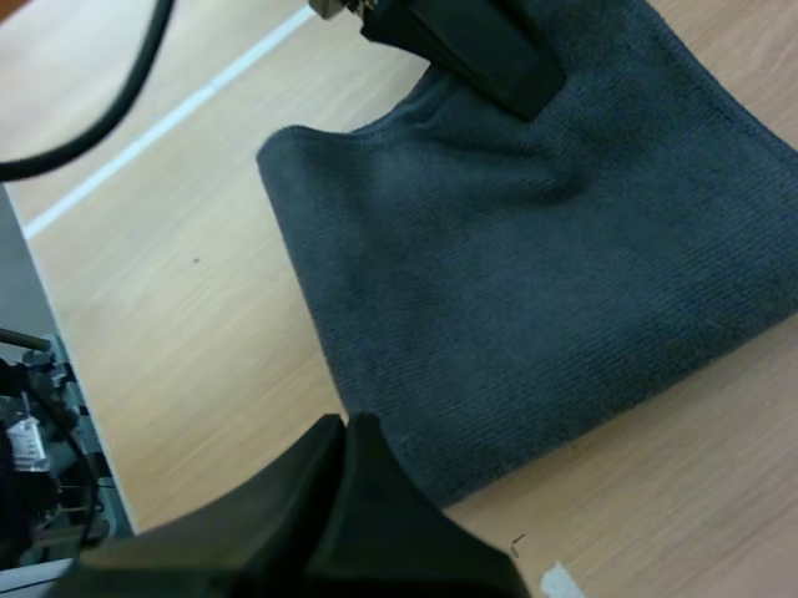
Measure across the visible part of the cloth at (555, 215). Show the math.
True span ~ 19.0 cm
Opposite edges: (322, 341), (746, 113)
Apparent span = sqrt((746 - 322)**2 + (341 - 113)**2) = 481 px
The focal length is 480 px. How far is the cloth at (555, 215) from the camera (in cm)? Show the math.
Depth = focal length * true span / apparent span = 480 * 19.0 / 481 = 19.0 cm
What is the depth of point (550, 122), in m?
0.206
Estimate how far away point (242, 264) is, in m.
0.261
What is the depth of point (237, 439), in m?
0.230
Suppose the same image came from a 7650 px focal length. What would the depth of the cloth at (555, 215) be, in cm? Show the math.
Depth = focal length * true span / apparent span = 7650 * 19.0 / 481 = 302.2 cm
